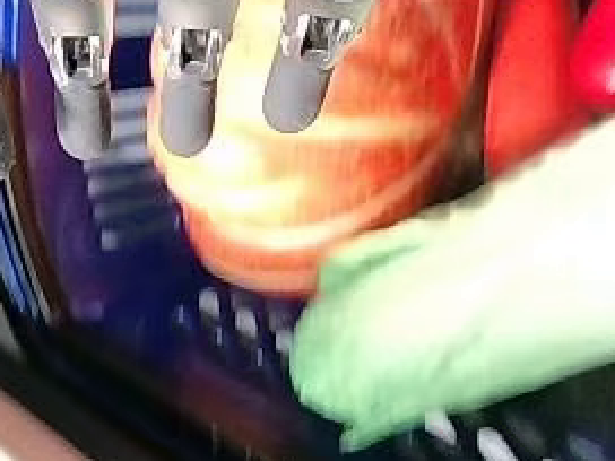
> Let me know how far beyond the point at (267, 163) the point at (48, 247) sits along the viewing direction.
0.063 m
> How far apart are the point at (342, 263) and the point at (367, 66) in real space, point to point?
0.082 m
> Quick one: depth of the point at (367, 66)?
0.323 m
> What's the range from the camera to the point at (186, 53)?
0.166 m
> Does the point at (464, 12) fall at a range of less than 0.4 m from the camera?
Yes
